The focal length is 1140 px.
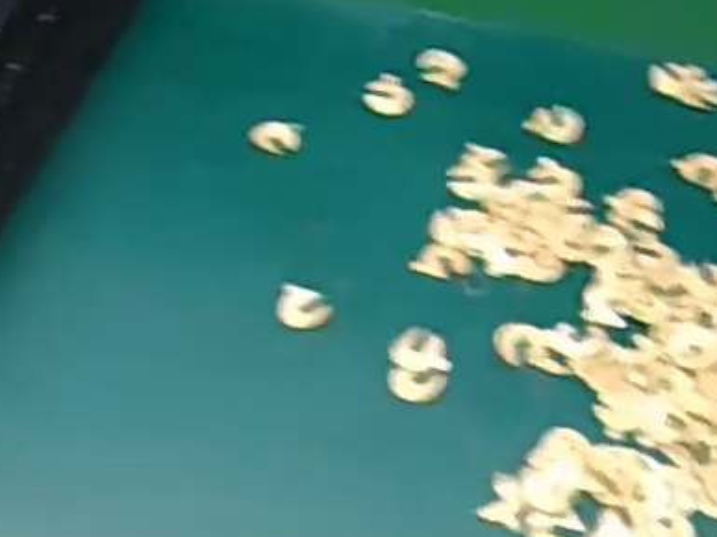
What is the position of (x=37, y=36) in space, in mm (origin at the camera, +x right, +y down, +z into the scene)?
(-134, -97, 464)

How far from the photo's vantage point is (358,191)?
47.1 cm

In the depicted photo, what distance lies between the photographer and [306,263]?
45.7 cm

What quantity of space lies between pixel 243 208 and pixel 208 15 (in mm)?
108

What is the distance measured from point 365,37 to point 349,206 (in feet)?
0.29

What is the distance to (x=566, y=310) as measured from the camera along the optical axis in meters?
0.44

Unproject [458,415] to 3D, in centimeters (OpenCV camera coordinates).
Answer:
(3.6, 5.3, 42.2)

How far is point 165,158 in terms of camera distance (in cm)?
48.3

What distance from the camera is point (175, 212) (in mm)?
471

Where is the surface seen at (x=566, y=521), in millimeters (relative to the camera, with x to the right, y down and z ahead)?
(69, 85, 393)

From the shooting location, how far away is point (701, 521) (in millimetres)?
391

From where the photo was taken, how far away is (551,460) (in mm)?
402

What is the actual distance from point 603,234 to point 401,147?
0.297 feet

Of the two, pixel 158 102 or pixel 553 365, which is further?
pixel 158 102

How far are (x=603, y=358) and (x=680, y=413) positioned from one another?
3.3 cm

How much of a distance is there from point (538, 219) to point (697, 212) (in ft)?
0.21

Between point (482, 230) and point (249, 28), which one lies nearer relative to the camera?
point (482, 230)

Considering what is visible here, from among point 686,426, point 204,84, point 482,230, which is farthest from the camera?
point 204,84

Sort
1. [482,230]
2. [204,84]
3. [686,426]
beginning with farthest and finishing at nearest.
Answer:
1. [204,84]
2. [482,230]
3. [686,426]

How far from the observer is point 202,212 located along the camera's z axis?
0.47 meters

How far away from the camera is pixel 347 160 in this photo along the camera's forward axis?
47.9 cm

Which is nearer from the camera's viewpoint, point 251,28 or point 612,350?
point 612,350

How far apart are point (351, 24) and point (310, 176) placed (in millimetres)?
84
